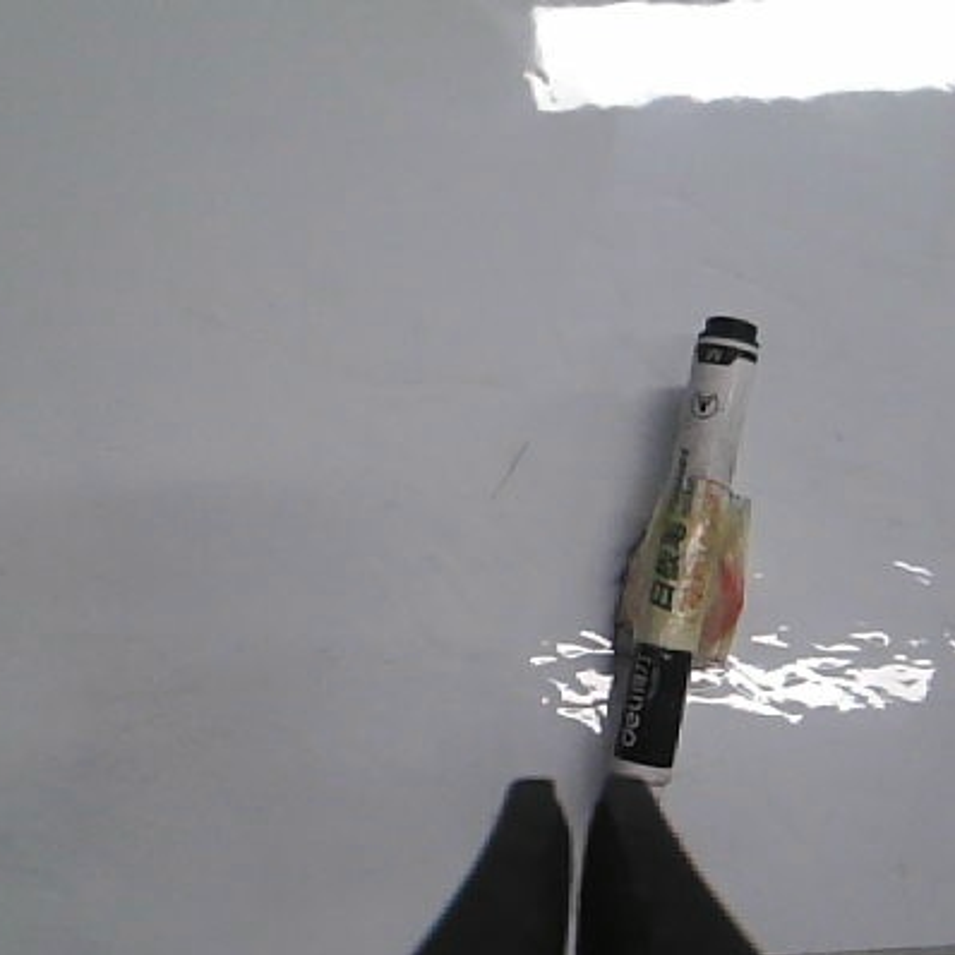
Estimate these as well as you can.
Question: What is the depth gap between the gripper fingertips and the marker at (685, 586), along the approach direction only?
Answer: Roughly 0.16 m.

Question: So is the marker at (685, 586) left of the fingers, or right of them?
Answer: For the marker at (685, 586), it's right.

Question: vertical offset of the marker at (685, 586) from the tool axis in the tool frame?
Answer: You'd move 0.04 m down.

